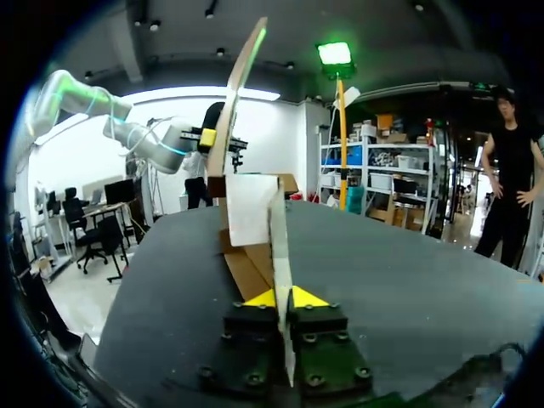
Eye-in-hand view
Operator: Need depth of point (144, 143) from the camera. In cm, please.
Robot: roughly 39.0 cm
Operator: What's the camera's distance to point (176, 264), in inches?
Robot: roughly 10.5 in
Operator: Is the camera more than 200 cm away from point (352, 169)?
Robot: yes
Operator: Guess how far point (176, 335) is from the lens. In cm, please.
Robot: roughly 12.8 cm
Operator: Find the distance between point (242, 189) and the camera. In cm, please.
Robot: roughly 11.1 cm
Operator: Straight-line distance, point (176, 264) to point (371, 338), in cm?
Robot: roughly 31.2 cm
